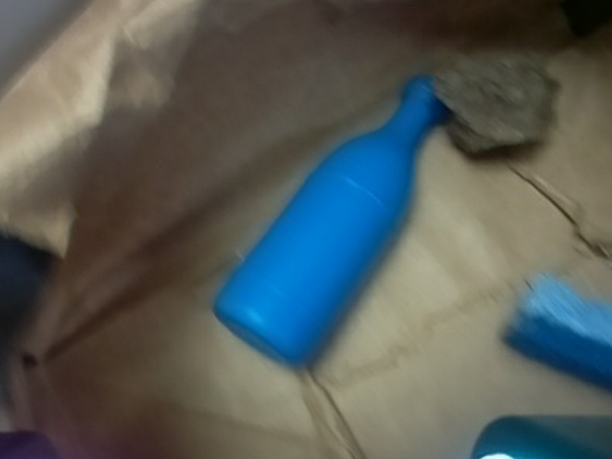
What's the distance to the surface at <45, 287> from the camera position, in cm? Roughly 9.5cm from the viewpoint.
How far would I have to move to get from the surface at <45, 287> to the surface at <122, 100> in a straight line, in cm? I'd say 3.9cm.
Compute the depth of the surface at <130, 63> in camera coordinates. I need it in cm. I'd say 10.0cm.
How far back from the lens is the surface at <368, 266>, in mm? I'd estimate 161mm.
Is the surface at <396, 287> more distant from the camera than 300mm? no
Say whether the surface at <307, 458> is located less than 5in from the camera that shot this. no
